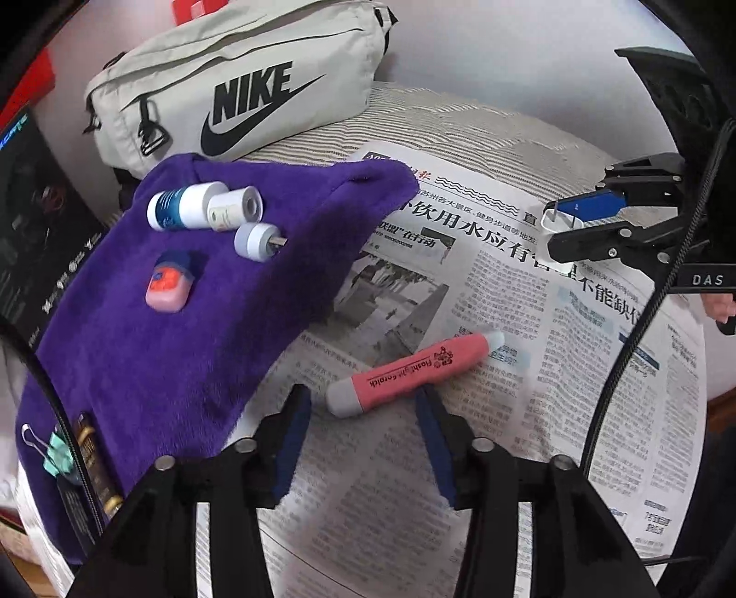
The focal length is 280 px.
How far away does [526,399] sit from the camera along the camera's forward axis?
0.374ft

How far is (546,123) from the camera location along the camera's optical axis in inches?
10.76

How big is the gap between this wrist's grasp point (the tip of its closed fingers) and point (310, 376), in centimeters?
2.7

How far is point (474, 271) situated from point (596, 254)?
0.07 metres

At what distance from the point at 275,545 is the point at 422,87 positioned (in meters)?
0.56

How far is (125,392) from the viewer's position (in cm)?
13.1

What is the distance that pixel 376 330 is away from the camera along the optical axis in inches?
5.63

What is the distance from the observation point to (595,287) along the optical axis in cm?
13.9

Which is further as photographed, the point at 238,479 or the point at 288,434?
the point at 288,434

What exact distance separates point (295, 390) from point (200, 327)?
0.08 metres

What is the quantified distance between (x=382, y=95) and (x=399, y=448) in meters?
0.44

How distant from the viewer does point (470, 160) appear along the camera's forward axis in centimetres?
21.1

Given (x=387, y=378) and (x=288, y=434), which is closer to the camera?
(x=288, y=434)

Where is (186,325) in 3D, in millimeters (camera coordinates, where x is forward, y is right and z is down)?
(150, -109, 4)

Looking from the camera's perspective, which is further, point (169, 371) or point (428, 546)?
point (169, 371)

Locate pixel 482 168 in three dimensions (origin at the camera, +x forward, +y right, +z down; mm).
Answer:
(204, 103, -130)

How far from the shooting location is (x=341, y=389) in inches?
4.71

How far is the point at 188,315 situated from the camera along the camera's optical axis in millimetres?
153

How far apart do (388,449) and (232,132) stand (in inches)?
11.81

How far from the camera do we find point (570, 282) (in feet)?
0.46

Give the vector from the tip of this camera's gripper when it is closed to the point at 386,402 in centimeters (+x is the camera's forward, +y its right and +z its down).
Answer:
(-0.6, 1.1, 0.3)

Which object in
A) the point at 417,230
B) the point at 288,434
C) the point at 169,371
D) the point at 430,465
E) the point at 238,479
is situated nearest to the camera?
the point at 238,479

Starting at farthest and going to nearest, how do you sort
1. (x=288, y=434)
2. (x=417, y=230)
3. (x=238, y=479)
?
(x=417, y=230) → (x=288, y=434) → (x=238, y=479)

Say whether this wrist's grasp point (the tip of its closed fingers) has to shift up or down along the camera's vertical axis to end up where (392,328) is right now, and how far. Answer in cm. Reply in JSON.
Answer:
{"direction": "up", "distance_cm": 3.0}

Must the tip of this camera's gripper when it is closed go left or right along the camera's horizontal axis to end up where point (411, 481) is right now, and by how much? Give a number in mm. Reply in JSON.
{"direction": "right", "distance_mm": 21}

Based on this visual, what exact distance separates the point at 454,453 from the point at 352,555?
73 mm

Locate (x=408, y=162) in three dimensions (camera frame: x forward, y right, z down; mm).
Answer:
(201, 36, -127)
